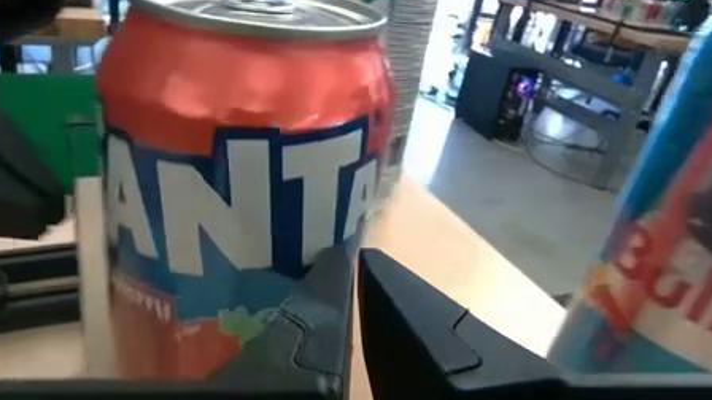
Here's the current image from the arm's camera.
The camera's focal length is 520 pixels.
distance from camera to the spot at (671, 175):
4.4 inches
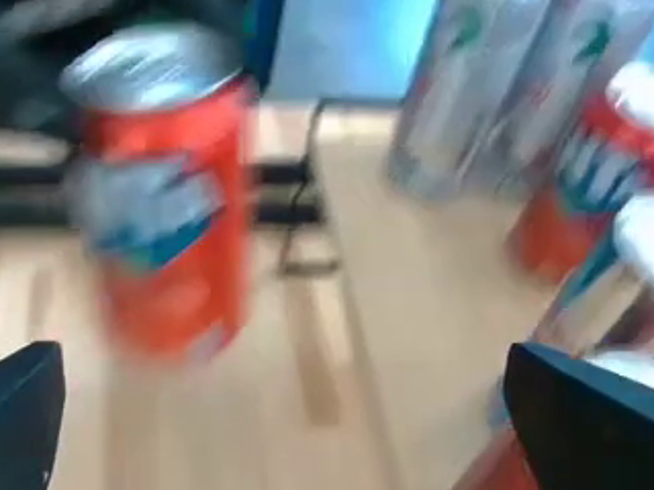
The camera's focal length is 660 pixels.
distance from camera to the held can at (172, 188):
8.4 inches
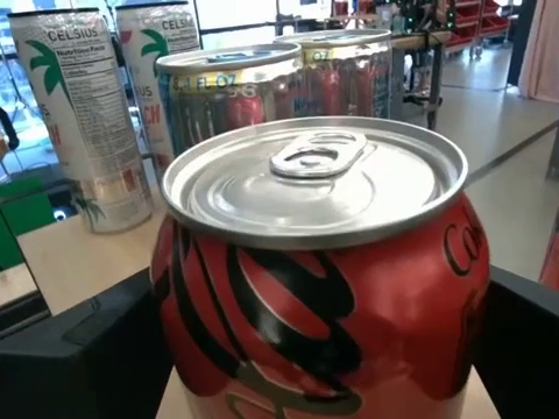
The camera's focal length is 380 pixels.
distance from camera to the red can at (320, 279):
2.3 inches
